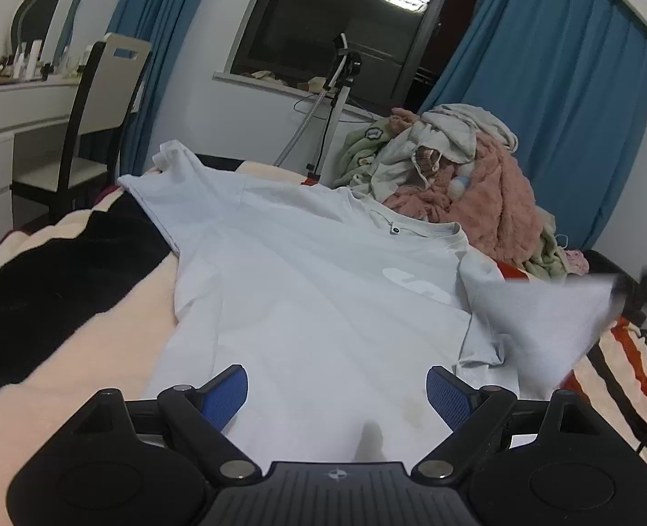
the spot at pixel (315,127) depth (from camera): 142.5 cm
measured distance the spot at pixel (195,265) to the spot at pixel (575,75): 205.3 cm
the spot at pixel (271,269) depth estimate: 32.7 cm
